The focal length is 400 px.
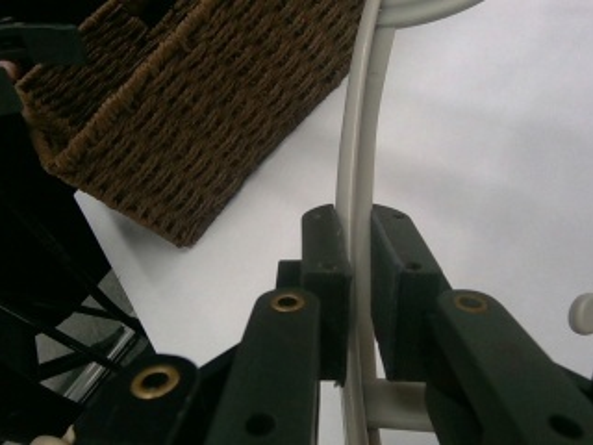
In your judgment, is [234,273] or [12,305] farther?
[12,305]

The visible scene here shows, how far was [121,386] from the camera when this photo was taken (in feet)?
0.18

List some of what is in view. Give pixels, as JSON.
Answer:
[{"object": "hanger", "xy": [358, 167]}]

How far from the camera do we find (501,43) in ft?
0.87

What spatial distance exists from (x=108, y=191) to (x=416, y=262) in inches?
10.06

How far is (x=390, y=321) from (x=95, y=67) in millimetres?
488

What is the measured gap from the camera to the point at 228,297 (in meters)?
0.29

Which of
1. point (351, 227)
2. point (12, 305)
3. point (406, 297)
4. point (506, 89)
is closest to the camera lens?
point (406, 297)

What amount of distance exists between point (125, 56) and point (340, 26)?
10.98 inches

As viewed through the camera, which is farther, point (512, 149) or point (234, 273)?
point (234, 273)

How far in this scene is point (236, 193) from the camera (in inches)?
13.37

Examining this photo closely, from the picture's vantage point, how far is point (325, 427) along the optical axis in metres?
0.21

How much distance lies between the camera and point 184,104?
0.28 metres

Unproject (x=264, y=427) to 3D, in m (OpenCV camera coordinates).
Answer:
(-0.004, 0.024, 0.048)

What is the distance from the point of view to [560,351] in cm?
16.9

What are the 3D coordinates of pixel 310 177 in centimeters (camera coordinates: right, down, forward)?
(1.1, -3.4, 30.2)

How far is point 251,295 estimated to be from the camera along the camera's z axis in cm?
27.8

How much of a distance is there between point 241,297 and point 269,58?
0.17m
